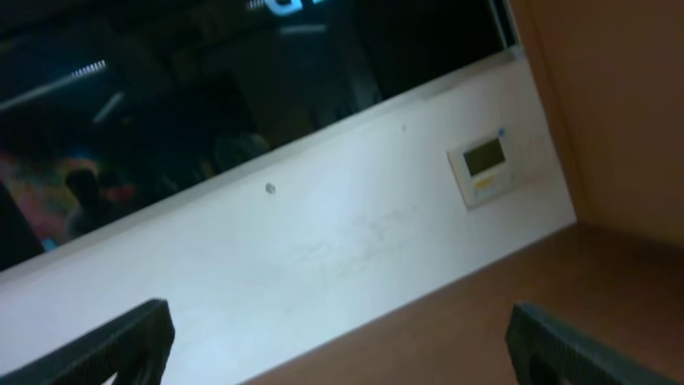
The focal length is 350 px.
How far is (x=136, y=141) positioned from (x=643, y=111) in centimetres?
85.5

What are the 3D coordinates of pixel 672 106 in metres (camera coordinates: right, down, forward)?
(0.479, -0.121, 0.493)

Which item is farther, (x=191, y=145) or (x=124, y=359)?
(x=191, y=145)

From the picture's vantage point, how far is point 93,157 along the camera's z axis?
2.074 ft

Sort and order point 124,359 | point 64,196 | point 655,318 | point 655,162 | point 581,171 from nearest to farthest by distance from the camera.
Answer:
point 124,359 < point 655,318 < point 655,162 < point 64,196 < point 581,171

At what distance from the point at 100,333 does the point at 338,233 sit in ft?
2.008

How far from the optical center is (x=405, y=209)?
2.262 feet

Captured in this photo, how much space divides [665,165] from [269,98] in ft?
2.186

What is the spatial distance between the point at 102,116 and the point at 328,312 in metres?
0.566

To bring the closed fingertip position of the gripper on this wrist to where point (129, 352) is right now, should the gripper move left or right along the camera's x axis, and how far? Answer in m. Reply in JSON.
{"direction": "left", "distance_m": 0.046}

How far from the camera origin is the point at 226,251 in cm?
65.6

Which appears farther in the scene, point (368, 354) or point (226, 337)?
point (226, 337)

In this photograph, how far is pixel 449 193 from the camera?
2.286 feet

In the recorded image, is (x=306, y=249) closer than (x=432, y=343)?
No

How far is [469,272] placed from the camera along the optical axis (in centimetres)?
72.7

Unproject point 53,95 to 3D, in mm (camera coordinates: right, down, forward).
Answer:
(-509, -170, 613)

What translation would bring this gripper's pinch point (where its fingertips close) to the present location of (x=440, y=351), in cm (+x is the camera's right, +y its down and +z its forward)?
(16.4, 22.2, 46.0)

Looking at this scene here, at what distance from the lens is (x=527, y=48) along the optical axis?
679 millimetres

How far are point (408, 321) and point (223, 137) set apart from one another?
19.53 inches

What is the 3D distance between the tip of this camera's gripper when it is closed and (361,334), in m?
0.640

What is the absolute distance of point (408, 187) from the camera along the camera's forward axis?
2.246ft

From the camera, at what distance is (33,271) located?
61.9cm

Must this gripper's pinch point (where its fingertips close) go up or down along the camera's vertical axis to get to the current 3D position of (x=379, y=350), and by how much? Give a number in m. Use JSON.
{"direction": "down", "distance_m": 0.249}

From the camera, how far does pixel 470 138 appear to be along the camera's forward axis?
0.687m

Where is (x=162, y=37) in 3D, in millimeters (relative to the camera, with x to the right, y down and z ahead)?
(-319, -278, 624)

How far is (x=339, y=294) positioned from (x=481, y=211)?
0.337 meters

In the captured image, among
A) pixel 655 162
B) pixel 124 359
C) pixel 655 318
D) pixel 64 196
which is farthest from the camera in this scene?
pixel 64 196
